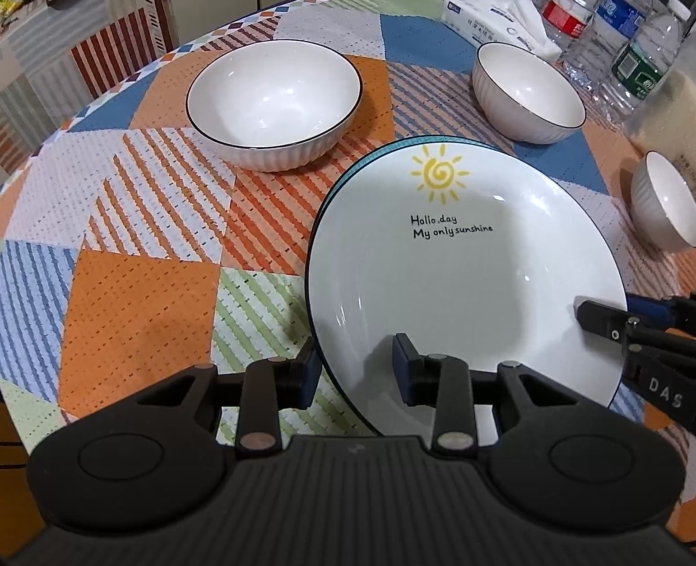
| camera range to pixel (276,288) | 209 millimeters |
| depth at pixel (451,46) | 318 millimeters |
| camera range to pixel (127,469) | 47 millimeters |
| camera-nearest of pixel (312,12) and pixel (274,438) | pixel (274,438) |
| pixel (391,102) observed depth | 272 millimeters |
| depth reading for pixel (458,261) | 191 millimeters |
